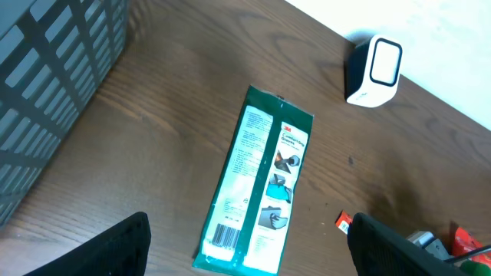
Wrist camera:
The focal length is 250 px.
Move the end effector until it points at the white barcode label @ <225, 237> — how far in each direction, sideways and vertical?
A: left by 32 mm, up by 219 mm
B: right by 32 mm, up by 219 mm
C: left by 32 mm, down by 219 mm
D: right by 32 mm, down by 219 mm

C

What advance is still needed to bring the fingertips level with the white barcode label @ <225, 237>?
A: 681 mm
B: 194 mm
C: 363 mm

B

